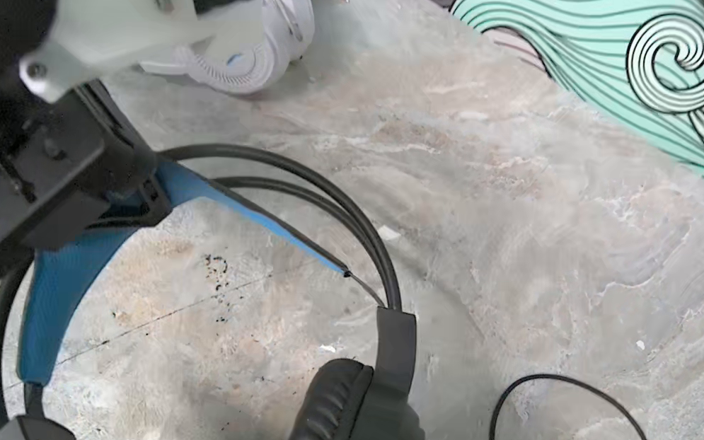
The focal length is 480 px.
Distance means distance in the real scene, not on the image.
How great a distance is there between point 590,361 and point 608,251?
0.120m

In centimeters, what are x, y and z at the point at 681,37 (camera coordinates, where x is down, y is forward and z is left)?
(-18.7, 47.3, -35.3)

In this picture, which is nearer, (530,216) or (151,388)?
(151,388)

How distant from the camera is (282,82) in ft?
1.746

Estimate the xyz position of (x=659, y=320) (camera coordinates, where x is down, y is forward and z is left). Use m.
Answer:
(0.087, 0.393, -0.289)

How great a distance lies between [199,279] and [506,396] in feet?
0.830

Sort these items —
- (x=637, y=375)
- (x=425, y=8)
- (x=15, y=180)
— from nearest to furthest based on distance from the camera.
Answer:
(x=15, y=180) → (x=637, y=375) → (x=425, y=8)

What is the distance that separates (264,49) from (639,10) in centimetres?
39.1

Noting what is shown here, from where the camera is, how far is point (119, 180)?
19.6 centimetres

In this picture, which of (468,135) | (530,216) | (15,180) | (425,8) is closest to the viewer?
(15,180)

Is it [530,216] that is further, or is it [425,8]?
[425,8]

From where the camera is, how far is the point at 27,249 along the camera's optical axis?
193 mm

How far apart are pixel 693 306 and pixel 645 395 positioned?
0.117m

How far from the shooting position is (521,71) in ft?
1.898

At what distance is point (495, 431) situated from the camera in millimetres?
336

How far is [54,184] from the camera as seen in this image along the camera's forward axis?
0.609ft

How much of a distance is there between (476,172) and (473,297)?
13.8cm

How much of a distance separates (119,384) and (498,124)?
1.355 ft

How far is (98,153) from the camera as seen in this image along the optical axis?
0.608 feet

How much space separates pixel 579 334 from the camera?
1.255 ft

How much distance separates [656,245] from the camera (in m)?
0.442

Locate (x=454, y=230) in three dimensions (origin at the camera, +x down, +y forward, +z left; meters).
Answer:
(0.009, 0.439, -0.099)
